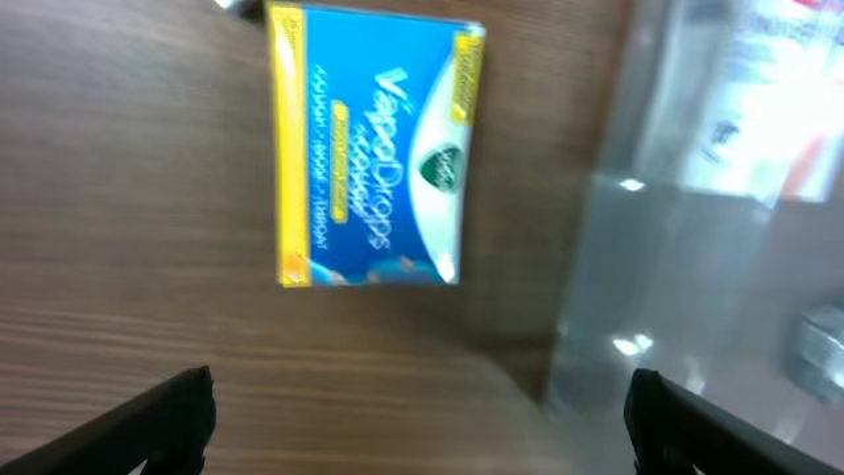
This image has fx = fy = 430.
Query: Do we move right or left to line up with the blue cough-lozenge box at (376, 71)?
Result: left
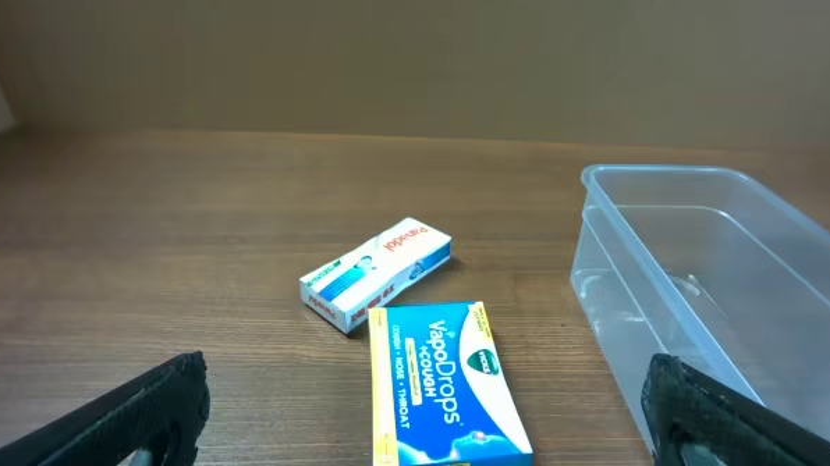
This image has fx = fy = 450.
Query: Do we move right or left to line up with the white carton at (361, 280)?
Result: left
